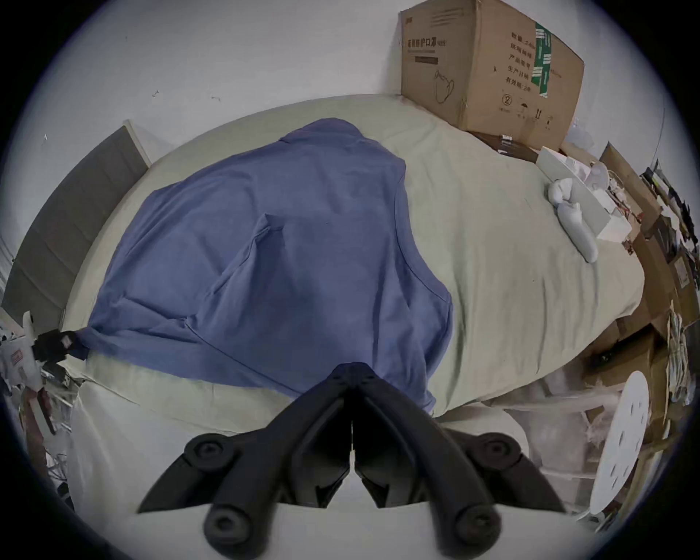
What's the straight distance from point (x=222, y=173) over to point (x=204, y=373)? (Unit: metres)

0.357 m

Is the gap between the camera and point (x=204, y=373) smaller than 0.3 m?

yes

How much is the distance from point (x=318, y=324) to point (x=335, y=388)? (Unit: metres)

0.093 m

